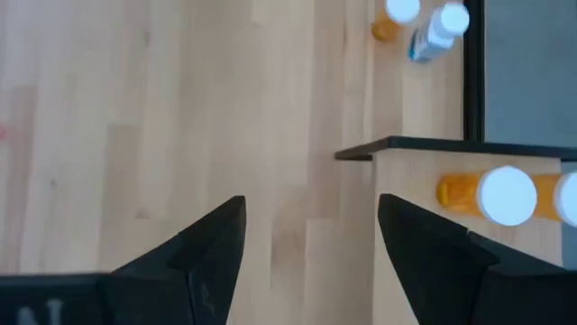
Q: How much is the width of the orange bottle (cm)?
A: 3.5 centimetres
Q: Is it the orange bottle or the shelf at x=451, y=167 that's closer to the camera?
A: the orange bottle
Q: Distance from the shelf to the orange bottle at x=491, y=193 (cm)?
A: 6.9 centimetres
